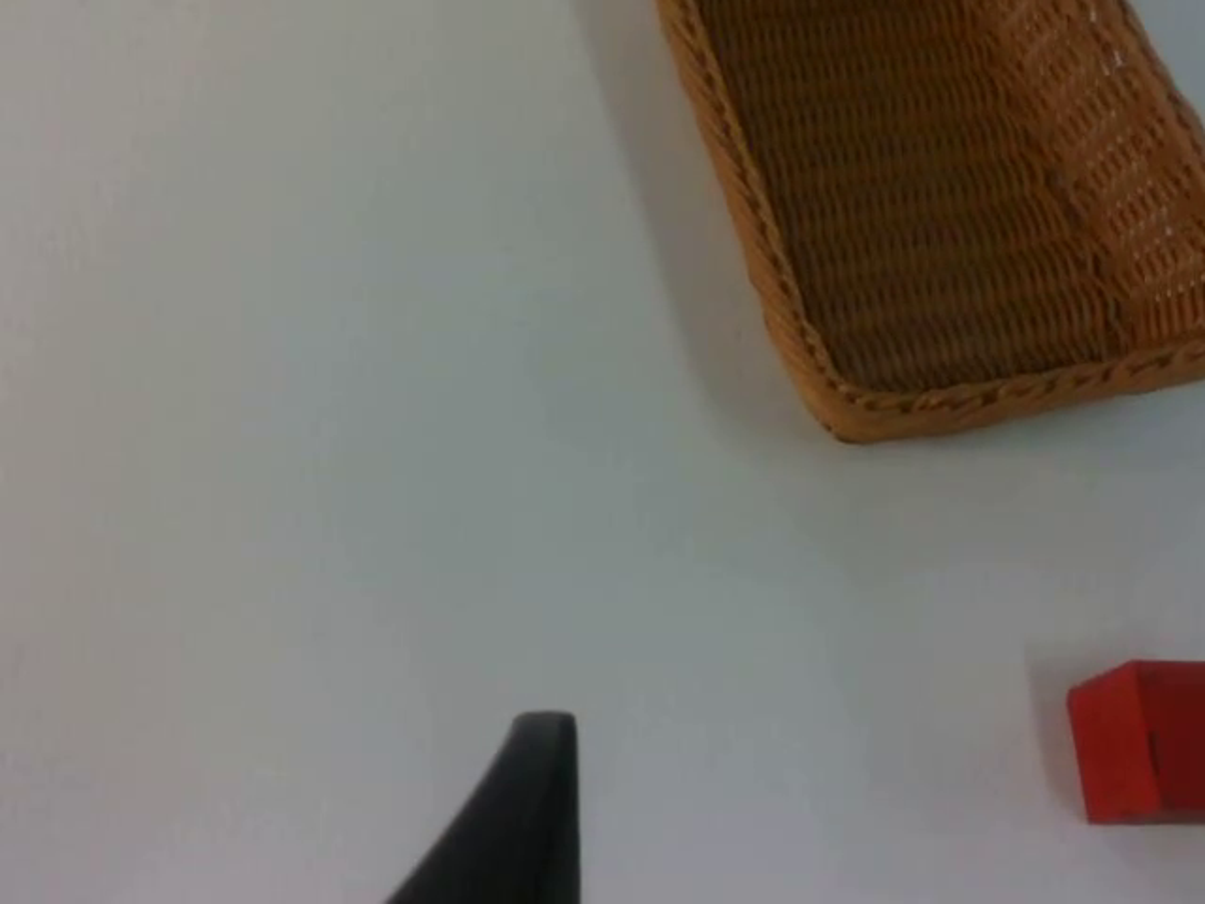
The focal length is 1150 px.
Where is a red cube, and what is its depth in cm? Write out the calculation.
Position in the image: (1140, 739)
Endpoints: (1135, 661), (1135, 822)
Size in the image = 822 - 661 = 161 px
Real size: about 5.2 cm
Depth = focal length * real size / size in the image = 1150 * 5.2 / 161 = 37.1 cm
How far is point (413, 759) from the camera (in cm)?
39.4
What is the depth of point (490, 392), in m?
0.453
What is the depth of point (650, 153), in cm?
50.9
